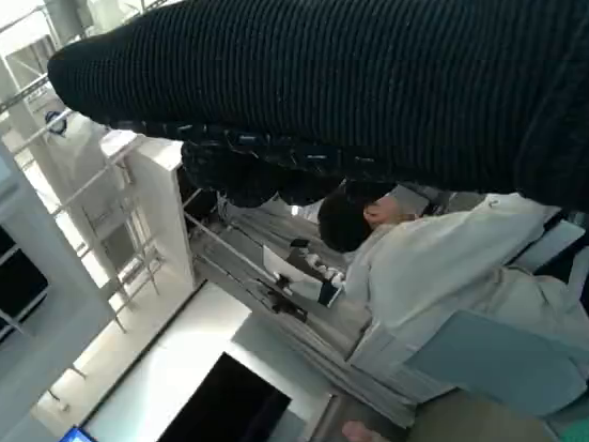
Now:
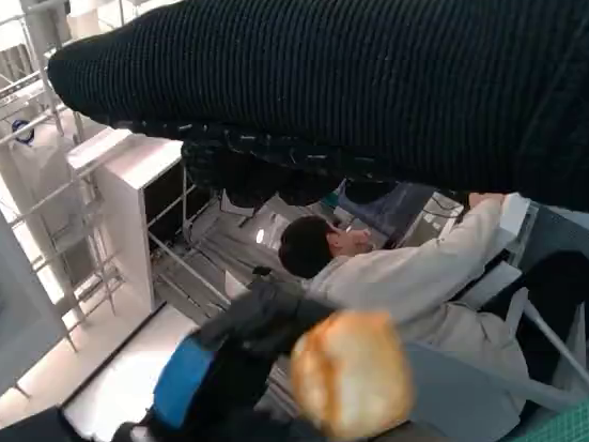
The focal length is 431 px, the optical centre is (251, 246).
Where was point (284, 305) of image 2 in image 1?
moved
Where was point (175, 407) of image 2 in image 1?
moved
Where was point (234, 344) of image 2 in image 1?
moved
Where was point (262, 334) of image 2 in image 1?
moved
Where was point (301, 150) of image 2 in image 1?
on the gripper
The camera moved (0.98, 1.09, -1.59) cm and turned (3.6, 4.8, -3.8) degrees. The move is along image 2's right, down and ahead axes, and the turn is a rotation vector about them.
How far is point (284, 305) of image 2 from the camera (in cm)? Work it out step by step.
In image 1: it moved, so can't triangulate
Estimated depth ≈ 25.2 cm
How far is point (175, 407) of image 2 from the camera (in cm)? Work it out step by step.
In image 1: it moved, so can't triangulate
Estimated depth ≈ 23.9 cm
